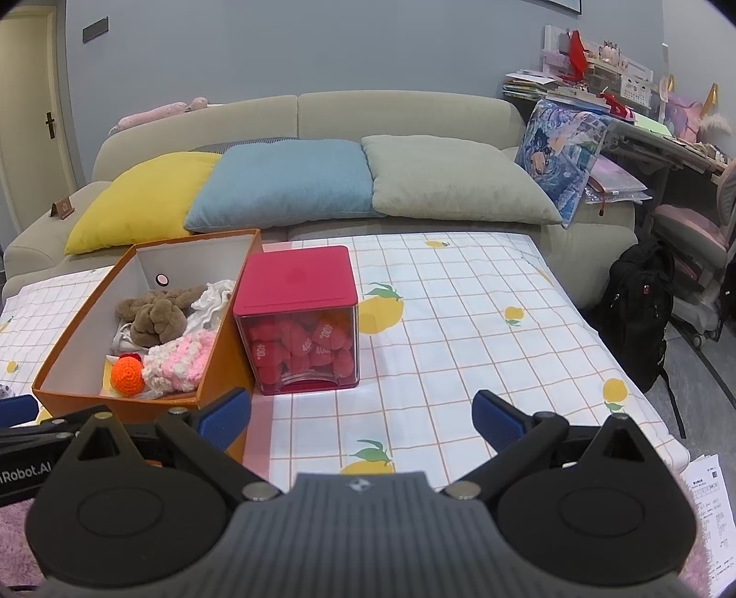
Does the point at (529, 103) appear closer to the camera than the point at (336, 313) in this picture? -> no
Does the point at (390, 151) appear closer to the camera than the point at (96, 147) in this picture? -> yes
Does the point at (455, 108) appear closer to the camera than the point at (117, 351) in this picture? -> no
